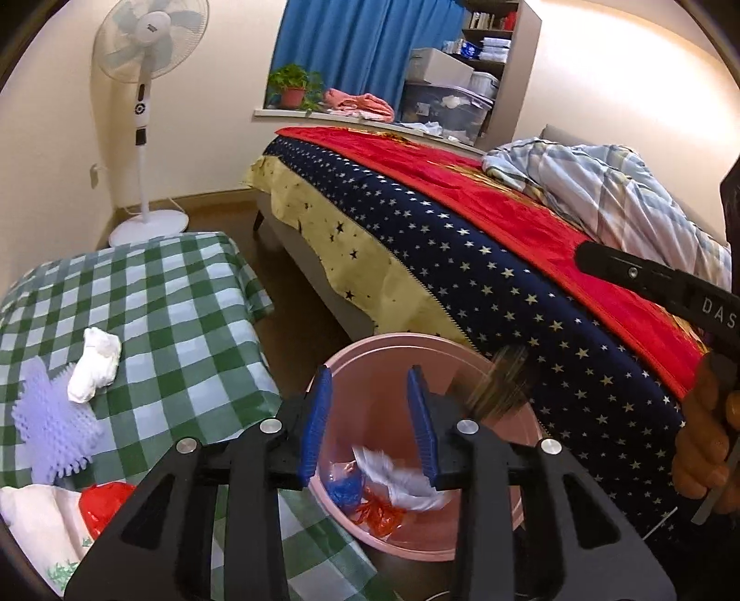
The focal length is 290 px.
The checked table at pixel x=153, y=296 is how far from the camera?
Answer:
Approximately 26.9 cm.
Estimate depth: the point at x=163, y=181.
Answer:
Approximately 100.7 cm.
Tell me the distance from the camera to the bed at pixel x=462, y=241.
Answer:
Approximately 32.4 cm.
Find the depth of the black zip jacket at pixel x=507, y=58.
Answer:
The camera can't see the black zip jacket from here.
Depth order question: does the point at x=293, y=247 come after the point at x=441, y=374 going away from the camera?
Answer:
Yes.
